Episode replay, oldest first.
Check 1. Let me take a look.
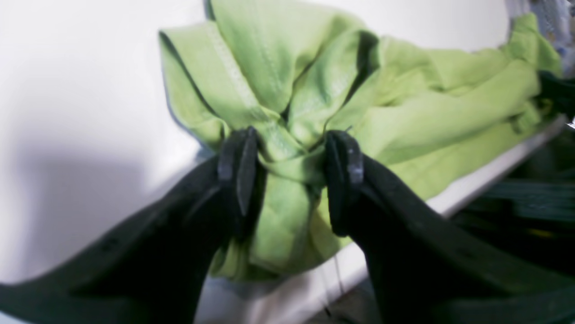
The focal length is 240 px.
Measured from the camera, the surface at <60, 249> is 9 cm away.
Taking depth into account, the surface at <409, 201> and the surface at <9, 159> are 14 cm apart.
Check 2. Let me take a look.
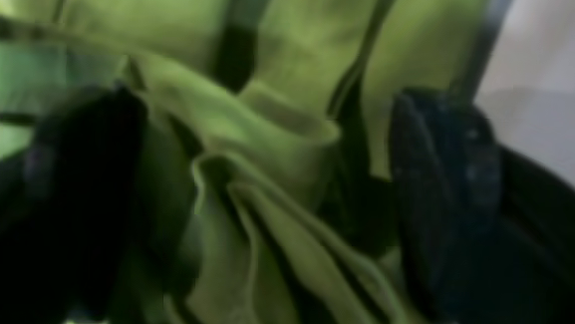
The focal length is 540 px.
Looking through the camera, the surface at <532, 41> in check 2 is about 15 cm away.
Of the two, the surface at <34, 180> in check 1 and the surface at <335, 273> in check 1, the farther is the surface at <335, 273> in check 1.
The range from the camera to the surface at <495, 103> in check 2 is 15 cm.
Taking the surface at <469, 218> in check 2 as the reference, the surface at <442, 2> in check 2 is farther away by 6 cm.
